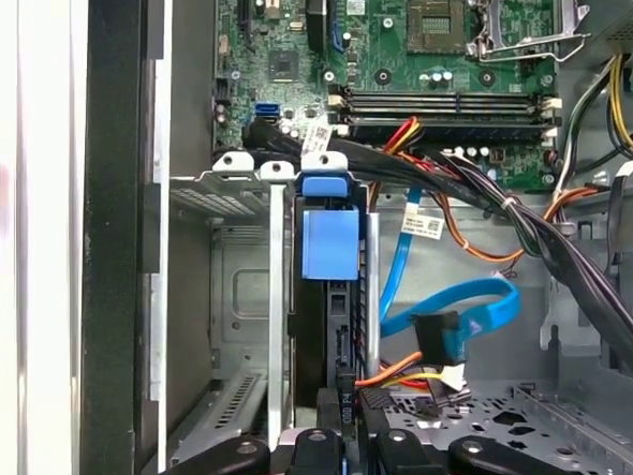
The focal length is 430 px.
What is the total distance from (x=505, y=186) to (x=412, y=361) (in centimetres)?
18.0

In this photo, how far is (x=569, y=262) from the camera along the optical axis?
8.27 inches

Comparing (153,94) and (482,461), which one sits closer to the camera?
(482,461)

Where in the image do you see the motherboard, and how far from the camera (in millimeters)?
(432, 58), 305 millimeters

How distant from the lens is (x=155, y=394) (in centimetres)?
14.8

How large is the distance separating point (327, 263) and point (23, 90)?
0.998 ft

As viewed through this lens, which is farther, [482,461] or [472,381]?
[472,381]

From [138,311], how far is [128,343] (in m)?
0.011

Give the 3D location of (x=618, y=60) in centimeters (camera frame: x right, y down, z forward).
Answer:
(20.9, -12.2, 29.0)

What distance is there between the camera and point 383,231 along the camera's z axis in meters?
0.310

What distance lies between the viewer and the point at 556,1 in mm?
295

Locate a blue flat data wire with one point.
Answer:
(498, 311)

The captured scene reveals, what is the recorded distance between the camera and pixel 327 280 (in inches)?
6.46

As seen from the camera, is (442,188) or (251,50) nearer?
(442,188)

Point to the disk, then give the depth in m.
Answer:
(330, 305), 0.164 m

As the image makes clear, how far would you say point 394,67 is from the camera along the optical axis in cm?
30.5

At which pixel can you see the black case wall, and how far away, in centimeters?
(116,240), 14.3 centimeters

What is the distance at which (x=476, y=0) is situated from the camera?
0.304m

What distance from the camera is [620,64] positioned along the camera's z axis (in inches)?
11.36

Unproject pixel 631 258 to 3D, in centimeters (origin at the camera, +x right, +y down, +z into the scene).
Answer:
(17.7, 1.2, 23.4)
